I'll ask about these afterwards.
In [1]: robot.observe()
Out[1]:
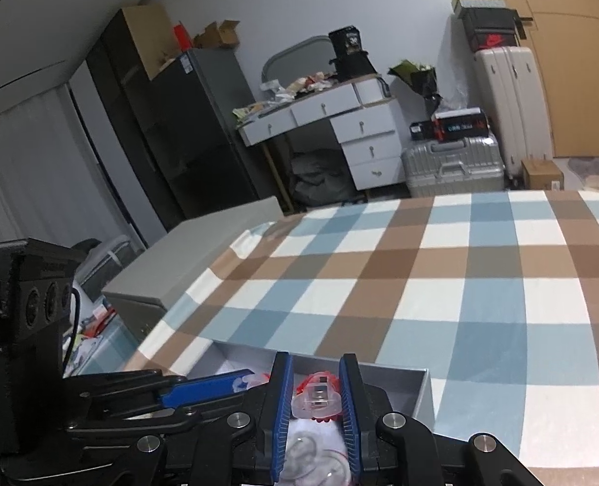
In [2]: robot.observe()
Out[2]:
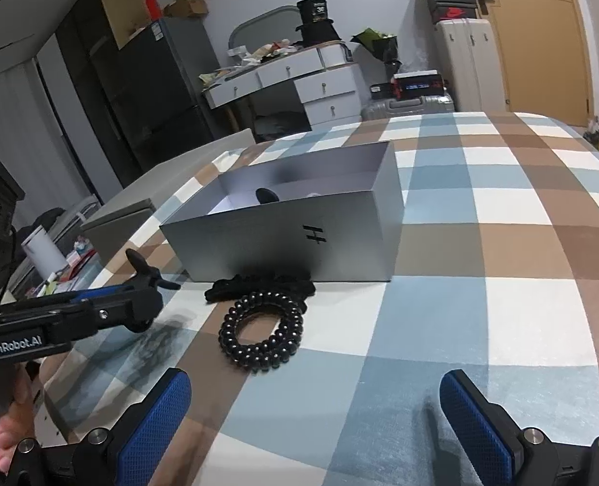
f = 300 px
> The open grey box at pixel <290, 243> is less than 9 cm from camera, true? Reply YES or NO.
NO
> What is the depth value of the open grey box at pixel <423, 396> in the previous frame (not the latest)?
around 12.6 cm
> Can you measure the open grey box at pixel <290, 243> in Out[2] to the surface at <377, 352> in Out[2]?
around 8.9 cm
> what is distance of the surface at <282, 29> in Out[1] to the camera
around 179.0 cm
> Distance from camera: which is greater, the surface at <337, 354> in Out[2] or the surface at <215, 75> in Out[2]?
the surface at <215, 75> in Out[2]
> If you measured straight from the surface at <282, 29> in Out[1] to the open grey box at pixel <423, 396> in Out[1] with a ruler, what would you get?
around 235.5 cm
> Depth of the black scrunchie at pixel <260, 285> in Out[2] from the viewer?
around 20.9 cm
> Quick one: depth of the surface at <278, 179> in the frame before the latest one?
around 212.1 cm
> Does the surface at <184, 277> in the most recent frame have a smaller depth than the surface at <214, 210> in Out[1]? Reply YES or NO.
YES
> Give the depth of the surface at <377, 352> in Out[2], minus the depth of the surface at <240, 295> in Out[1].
-28.8 cm
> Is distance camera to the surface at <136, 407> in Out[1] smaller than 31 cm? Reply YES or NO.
YES
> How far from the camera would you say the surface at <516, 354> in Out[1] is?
around 17.4 cm
